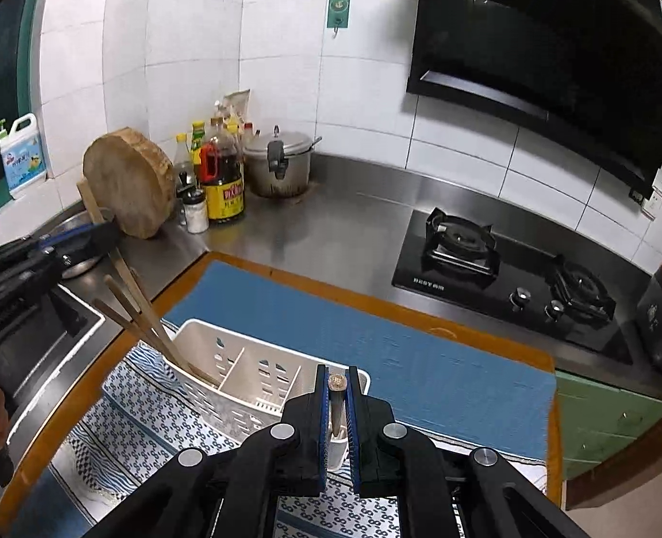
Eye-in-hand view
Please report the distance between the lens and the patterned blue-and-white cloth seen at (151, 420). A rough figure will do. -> 31cm
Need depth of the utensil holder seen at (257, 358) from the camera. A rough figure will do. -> 29cm
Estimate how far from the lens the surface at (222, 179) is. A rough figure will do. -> 72cm
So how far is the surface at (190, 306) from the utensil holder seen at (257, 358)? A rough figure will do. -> 27cm
